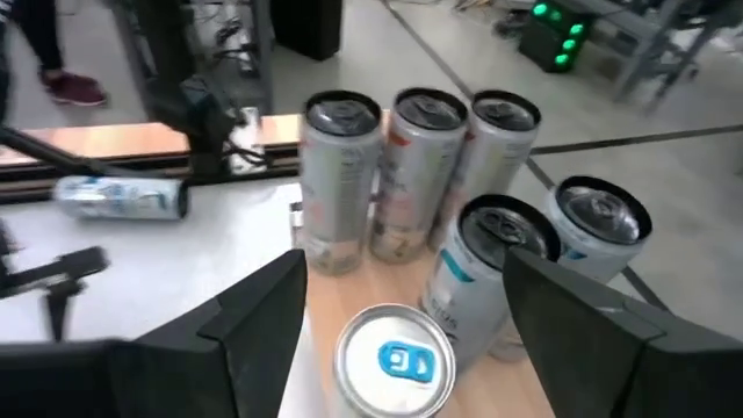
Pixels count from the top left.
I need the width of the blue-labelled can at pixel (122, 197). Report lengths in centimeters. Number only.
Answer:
5
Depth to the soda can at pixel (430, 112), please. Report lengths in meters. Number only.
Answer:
0.27
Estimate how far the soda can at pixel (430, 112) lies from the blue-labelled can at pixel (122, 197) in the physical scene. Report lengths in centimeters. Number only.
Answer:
45
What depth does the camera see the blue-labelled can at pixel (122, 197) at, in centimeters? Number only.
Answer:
51
